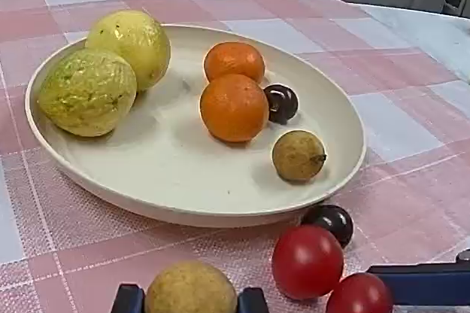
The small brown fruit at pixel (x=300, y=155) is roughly 28 mm across.
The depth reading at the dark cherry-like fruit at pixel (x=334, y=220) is 208 mm.
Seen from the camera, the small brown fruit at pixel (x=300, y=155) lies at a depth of 239 mm.
